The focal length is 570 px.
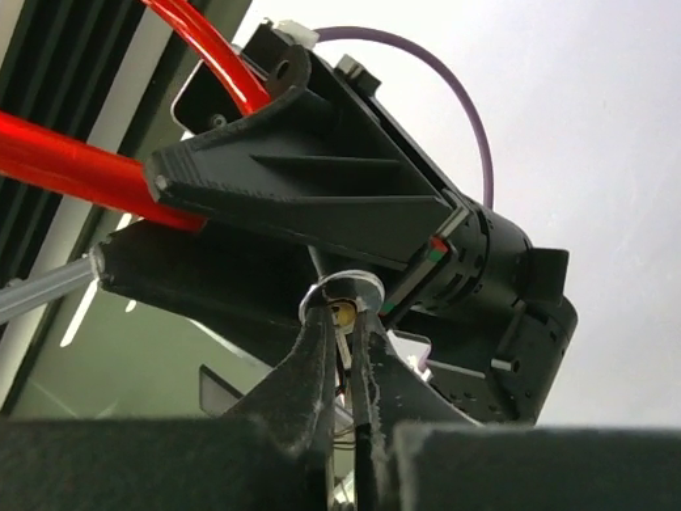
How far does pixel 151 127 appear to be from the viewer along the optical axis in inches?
111.48

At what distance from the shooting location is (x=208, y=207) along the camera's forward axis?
0.119 m

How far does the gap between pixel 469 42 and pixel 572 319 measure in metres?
0.516

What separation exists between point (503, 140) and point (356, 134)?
61.0cm

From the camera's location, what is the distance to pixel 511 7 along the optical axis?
690 mm

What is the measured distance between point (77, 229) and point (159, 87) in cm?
91.7

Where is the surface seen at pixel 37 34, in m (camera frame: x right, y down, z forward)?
(-1.190, -0.868, 2.219)

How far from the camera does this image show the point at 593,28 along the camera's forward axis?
671 millimetres

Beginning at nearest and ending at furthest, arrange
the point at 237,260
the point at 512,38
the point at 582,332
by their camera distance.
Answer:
the point at 237,260
the point at 512,38
the point at 582,332

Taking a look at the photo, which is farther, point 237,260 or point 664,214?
point 664,214

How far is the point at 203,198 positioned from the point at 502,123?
26.72 inches

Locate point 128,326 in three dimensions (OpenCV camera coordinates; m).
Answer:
(-1.183, 0.398, 3.195)

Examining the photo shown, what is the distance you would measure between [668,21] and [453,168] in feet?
0.991

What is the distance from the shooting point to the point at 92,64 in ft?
8.389

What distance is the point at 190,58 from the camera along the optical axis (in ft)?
8.763

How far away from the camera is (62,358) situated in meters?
3.403

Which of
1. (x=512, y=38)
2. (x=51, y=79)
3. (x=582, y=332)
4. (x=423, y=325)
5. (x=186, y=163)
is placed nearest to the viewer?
(x=186, y=163)

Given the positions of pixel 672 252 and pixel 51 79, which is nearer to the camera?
pixel 672 252

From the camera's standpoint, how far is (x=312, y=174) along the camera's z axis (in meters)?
0.146

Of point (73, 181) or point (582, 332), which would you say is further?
point (582, 332)

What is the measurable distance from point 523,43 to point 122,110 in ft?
8.219

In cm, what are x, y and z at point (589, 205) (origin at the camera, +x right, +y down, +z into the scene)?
(32.6, -6.6, 73.1)

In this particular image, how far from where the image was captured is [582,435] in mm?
33
